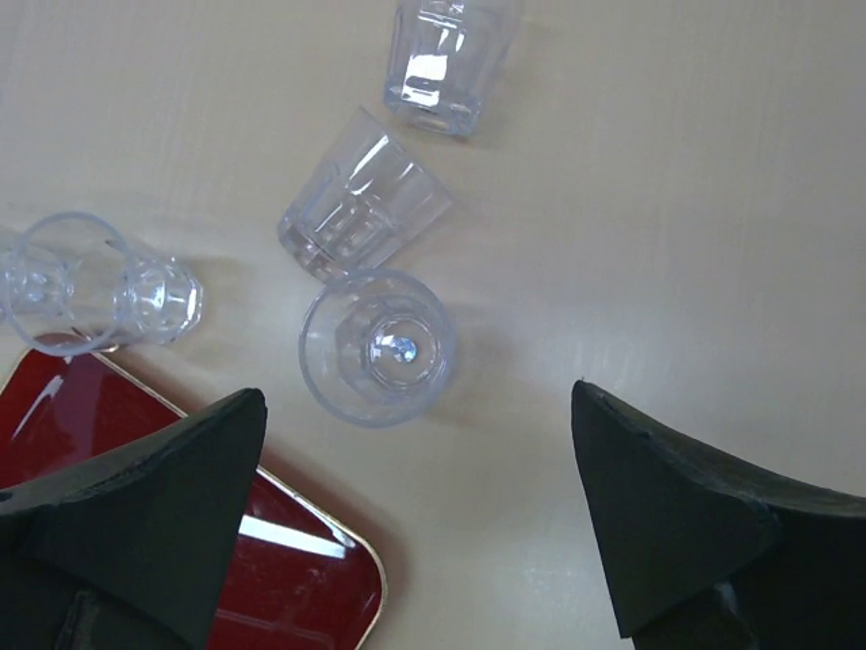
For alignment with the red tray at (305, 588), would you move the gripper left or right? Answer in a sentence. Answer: It's left for the red tray at (305, 588).
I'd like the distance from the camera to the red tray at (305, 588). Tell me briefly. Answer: Approximately 27.8 cm.
